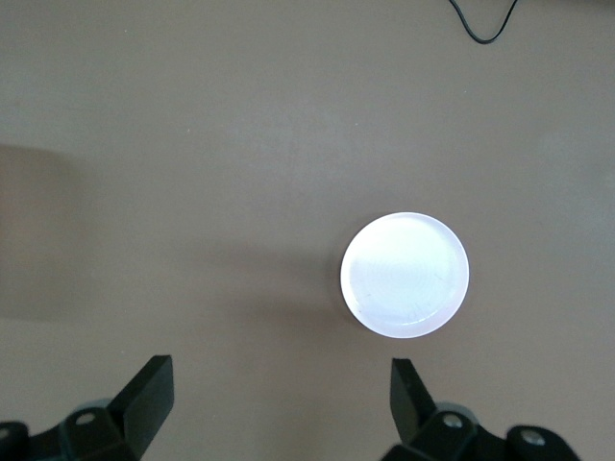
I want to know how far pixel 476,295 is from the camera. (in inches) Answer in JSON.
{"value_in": 21.9}

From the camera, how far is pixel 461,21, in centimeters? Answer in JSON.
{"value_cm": 51.8}

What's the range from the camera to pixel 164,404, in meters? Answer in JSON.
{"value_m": 0.143}

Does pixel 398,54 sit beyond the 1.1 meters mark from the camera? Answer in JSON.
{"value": false}

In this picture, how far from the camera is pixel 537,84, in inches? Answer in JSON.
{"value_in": 20.7}

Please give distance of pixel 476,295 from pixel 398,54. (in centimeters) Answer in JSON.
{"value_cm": 37.0}

